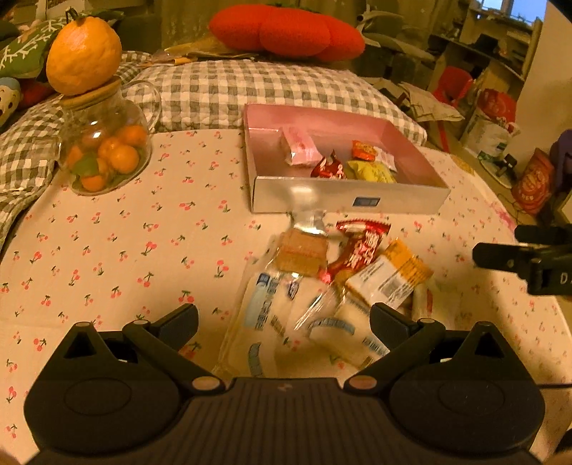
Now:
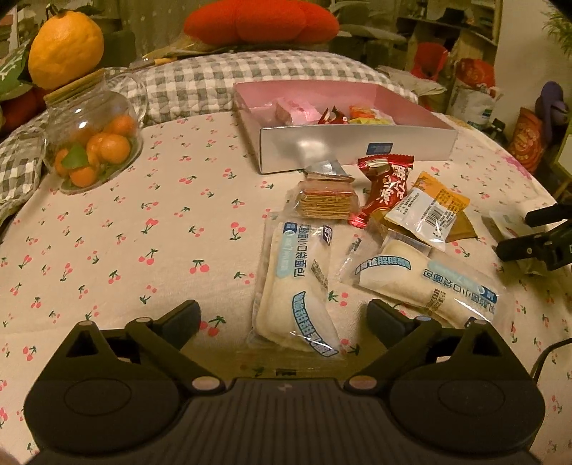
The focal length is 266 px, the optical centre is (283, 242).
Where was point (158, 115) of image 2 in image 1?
[170, 123]
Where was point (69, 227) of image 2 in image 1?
[77, 232]
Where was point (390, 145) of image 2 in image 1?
[378, 200]
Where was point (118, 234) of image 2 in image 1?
[121, 250]
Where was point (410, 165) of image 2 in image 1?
[386, 231]
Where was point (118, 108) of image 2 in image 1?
[130, 119]
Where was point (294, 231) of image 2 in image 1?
[265, 284]
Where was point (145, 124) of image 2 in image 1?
[156, 130]
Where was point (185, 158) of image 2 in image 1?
[187, 179]
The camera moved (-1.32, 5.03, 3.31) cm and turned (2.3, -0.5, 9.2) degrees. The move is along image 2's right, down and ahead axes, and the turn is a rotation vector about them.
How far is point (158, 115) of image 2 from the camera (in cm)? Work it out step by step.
In image 1: (170, 123)
Lens distortion: too large to triangulate
Depth by eye: about 33.7 cm
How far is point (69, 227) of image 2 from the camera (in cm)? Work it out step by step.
In image 1: (77, 232)
Lens distortion: too large to triangulate
Depth by eye: about 20.2 cm
